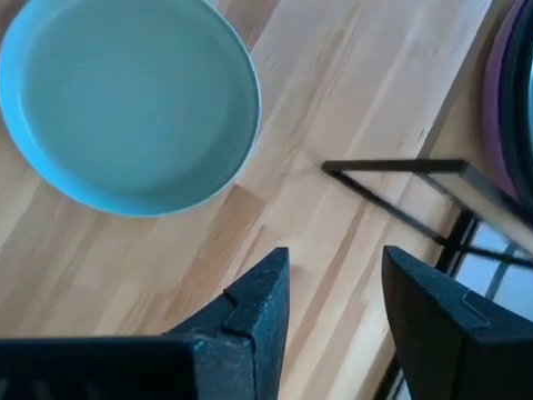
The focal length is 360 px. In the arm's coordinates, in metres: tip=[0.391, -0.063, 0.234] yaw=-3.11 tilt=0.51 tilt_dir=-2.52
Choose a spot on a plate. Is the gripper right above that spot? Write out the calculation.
Plate: pixel (129, 85)
Going straight down, the gripper lands at: (208, 201)
Error right in the picture ≈ -0.060 m
Error up in the picture ≈ 0.095 m
Picture right, in the arm's axes = (cos(yaw), sin(yaw)) = (cos(-3.11), sin(-3.11)) = (-1.000, -0.032)
Picture up, in the arm's axes = (-sin(yaw), cos(yaw)) = (0.032, -1.000)
Move = error right * picture right + error up * picture up = -0.060 * (-1.000, -0.032) + 0.095 * (0.032, -1.000) = (0.063, -0.093) m
Goal = tip + move = (0.391, -0.063) + (0.063, -0.093) = (0.454, -0.156) m
Length of the move = sqrt(0.063^2 + (-0.093)^2) = 0.112 m
Lined up (within 0.02 m)? 0.112 >= 0.02, so no
